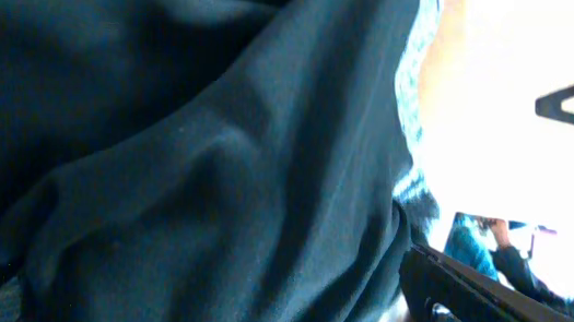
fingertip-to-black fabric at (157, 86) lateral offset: Left: 2.7 centimeters
